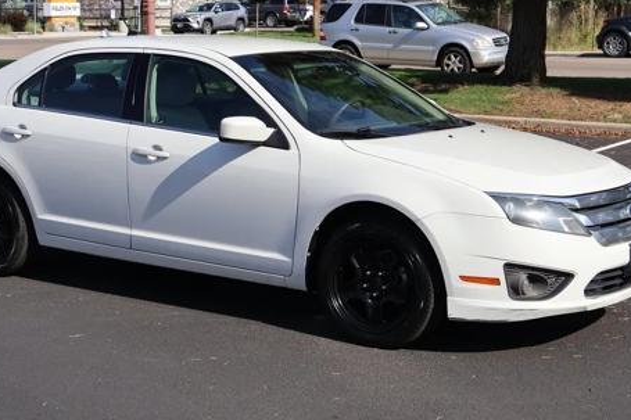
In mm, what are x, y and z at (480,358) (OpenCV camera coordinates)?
(850, 764, 5961)

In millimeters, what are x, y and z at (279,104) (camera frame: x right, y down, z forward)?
(-203, -593, 6450)

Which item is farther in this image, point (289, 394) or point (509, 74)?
point (509, 74)

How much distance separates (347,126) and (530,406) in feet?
6.60

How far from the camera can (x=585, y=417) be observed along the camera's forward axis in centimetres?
509

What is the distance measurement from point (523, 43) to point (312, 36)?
91.0ft

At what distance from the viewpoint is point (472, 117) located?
1757 centimetres

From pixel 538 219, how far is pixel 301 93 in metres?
1.68

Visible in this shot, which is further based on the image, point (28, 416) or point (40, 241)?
point (40, 241)

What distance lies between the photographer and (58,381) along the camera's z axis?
5605mm

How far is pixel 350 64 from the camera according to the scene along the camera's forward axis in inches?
292

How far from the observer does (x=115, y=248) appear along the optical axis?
6.98 metres

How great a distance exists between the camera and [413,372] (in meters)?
5.73

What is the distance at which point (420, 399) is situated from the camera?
5.32 metres

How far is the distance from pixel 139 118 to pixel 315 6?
42591 mm

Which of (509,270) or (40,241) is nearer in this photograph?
(509,270)

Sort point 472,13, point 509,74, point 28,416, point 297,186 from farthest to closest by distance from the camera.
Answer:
point 472,13
point 509,74
point 297,186
point 28,416

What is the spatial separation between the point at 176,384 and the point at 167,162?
5.26ft

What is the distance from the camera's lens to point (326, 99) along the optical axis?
668cm

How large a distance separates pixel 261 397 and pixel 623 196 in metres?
2.22

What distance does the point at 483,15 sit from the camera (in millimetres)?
26739

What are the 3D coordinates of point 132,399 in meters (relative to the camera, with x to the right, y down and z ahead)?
(-0.85, 0.88, 5.34)

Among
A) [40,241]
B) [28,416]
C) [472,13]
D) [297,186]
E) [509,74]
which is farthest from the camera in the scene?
[472,13]
